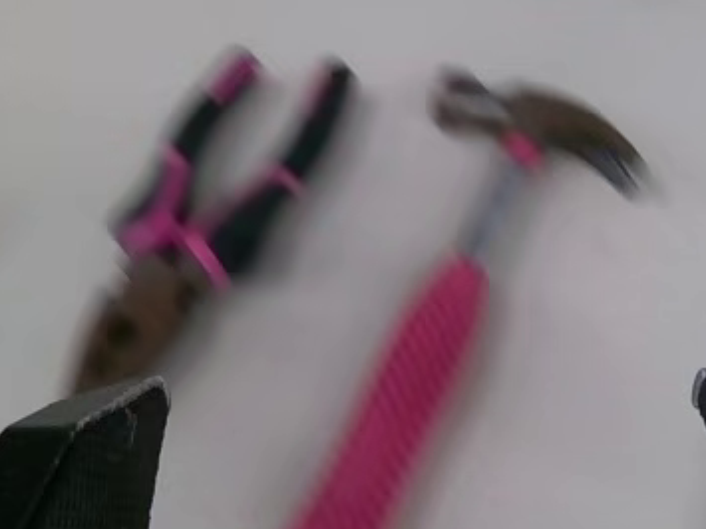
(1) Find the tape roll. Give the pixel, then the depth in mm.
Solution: Can't see any tape roll.
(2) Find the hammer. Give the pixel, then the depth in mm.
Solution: [420, 398], 190 millimeters
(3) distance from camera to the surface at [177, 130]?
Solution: 259 millimeters.
